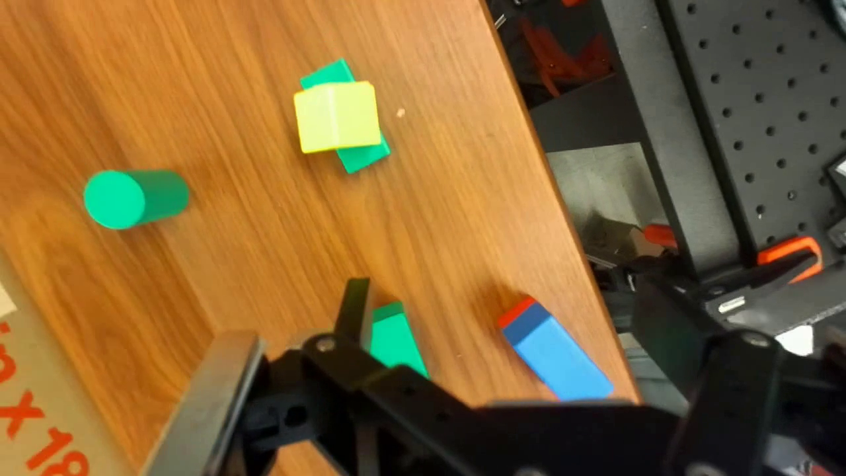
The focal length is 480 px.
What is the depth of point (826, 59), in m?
0.358
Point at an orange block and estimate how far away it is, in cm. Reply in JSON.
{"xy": [516, 313], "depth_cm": 32.3}
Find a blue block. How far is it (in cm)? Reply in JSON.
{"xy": [562, 357], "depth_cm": 29.9}
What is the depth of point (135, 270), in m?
0.314
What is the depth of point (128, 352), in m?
0.320
